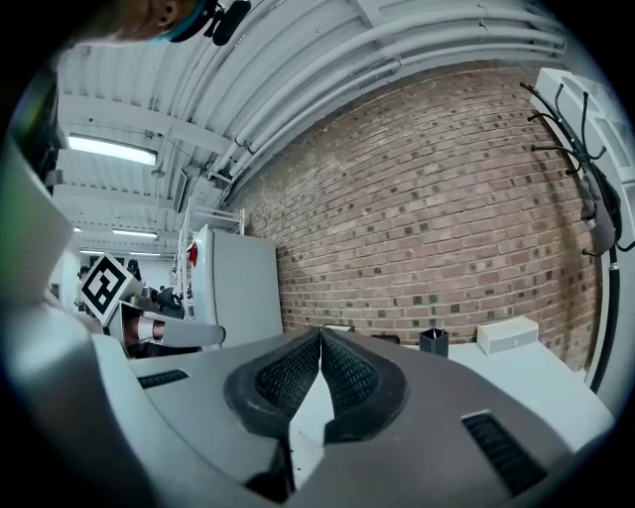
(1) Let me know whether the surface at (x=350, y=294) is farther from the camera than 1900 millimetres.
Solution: No.
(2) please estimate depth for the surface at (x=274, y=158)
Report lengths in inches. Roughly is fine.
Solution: Maybe 58 inches.
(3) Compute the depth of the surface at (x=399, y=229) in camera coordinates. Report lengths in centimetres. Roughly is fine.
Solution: 73 centimetres.
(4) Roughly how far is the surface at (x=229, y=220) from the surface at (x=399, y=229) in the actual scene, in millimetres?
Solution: About 1657 millimetres, straight-line.
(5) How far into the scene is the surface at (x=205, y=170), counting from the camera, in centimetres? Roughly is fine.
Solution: That's 168 centimetres.
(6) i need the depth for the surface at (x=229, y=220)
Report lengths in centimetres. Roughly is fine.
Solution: Somewhere near 151 centimetres.
